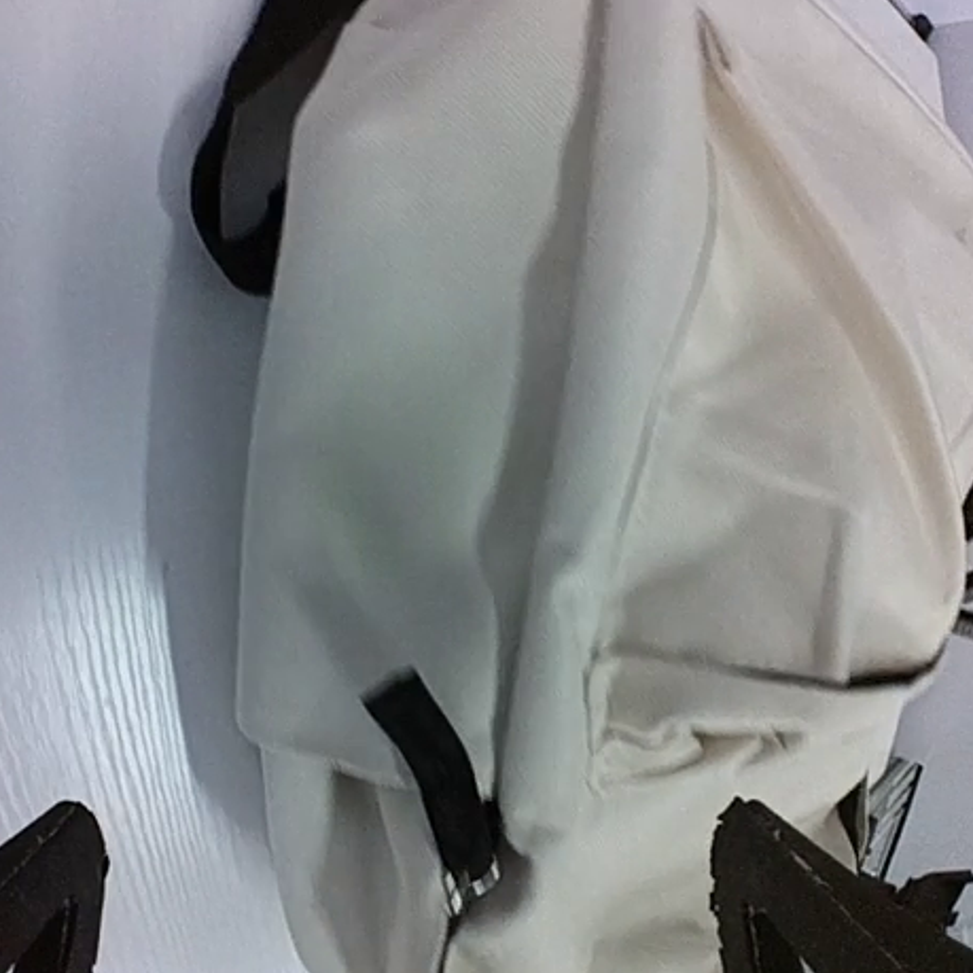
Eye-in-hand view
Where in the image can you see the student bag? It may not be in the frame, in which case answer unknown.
(x=605, y=408)
